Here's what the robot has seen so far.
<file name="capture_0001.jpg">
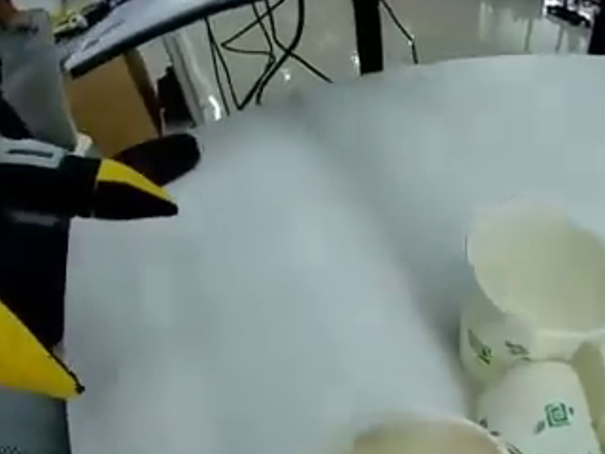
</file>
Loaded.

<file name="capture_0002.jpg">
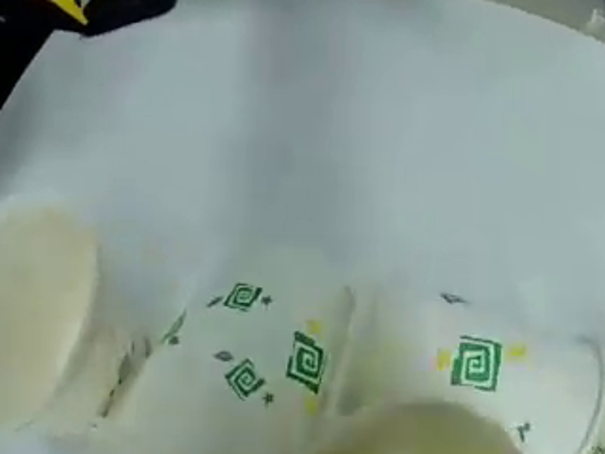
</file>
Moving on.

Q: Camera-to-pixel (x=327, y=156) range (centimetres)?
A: 22.3 centimeters.
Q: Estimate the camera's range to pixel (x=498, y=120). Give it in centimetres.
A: 25.2 centimeters.
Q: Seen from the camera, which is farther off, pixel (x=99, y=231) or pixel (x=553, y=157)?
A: Pixel (x=553, y=157).
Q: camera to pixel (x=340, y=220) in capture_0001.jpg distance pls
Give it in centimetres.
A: 28.5 centimeters.
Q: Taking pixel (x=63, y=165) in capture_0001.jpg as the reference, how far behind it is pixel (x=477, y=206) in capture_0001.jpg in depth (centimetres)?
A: 10.2 centimeters.
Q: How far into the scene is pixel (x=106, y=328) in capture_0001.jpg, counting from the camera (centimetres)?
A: 25.7 centimeters.
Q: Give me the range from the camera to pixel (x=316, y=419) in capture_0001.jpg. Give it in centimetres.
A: 18.8 centimeters.
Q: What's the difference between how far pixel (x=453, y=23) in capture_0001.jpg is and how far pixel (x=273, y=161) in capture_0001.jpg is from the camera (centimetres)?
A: 229.6 centimeters.
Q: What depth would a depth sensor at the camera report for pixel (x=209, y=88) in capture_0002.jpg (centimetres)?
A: 25.9 centimeters.
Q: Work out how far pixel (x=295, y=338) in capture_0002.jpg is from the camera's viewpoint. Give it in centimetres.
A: 11.2 centimeters.
